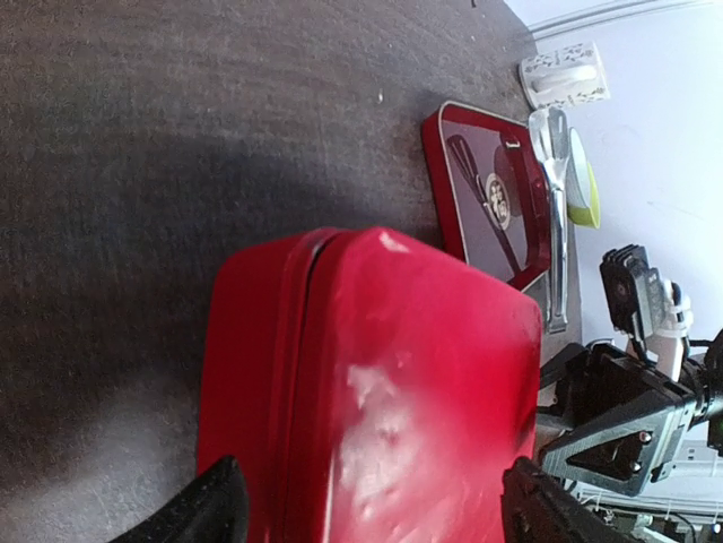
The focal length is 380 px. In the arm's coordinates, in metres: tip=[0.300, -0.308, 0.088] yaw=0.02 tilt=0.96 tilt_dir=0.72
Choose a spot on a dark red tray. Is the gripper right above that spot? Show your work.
Dark red tray: at (488, 178)
Going straight down, the gripper lands at: (363, 476)
Offset right in the picture: about 0.235 m
Offset up in the picture: about 0.182 m
Picture right, in the arm's axes = (cos(yaw), sin(yaw)) = (cos(0.02), sin(0.02)) = (1.000, 0.020)
Picture up, in the arm's axes = (-sin(yaw), cos(yaw)) = (-0.020, 1.000)
Move = offset right * picture right + offset up * picture up = 0.235 * (1.000, 0.020) + 0.182 * (-0.020, 1.000) = (0.231, 0.187) m
Target = tip + move = (0.300, -0.308) + (0.231, 0.187) = (0.531, -0.121) m
Length of the move = sqrt(0.231^2 + 0.187^2) = 0.297 m
Lined up (within 0.02 m)? 0.297 >= 0.02, so no
